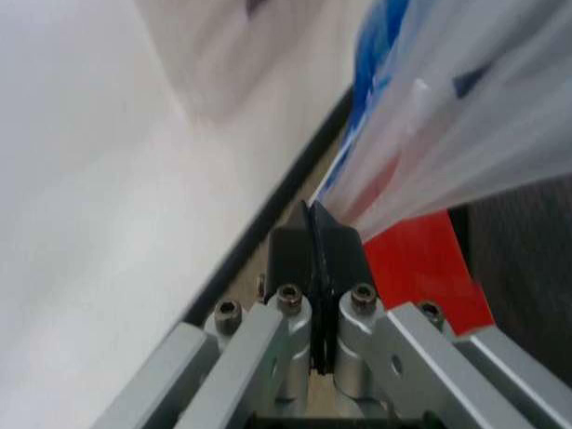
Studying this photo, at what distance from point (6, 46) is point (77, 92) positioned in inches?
1.76

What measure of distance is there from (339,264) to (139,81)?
227mm

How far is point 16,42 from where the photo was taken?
191mm

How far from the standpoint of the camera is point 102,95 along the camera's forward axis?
9.52 inches

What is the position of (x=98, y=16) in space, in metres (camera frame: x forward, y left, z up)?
(0.215, 0.135, 0.107)

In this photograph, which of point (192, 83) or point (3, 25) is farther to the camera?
point (192, 83)

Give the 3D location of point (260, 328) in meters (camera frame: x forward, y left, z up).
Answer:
(0.077, 0.006, -0.022)

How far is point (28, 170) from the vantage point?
0.229 m

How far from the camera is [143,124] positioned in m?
0.278

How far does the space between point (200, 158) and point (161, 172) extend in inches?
1.84

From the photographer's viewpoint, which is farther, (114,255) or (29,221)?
(114,255)

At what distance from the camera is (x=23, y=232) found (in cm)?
24.7

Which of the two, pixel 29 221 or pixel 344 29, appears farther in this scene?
pixel 344 29

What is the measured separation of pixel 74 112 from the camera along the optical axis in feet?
0.766

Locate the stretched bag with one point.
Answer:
(449, 105)

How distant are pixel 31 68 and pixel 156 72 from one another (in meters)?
0.084

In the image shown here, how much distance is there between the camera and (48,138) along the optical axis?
22.9cm

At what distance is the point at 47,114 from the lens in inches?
8.73
